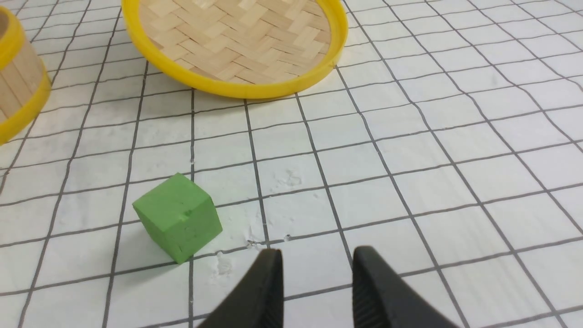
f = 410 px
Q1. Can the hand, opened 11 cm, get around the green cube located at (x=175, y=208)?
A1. Yes.

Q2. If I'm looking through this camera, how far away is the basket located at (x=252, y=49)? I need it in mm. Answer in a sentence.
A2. The camera sees the basket located at (x=252, y=49) at a depth of 417 mm.

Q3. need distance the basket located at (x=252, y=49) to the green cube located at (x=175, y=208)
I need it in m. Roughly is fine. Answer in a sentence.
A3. The segment joining the basket located at (x=252, y=49) and the green cube located at (x=175, y=208) has a length of 0.23 m.

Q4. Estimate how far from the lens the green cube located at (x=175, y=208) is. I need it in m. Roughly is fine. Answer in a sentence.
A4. The green cube located at (x=175, y=208) lies at roughly 0.24 m from the camera.

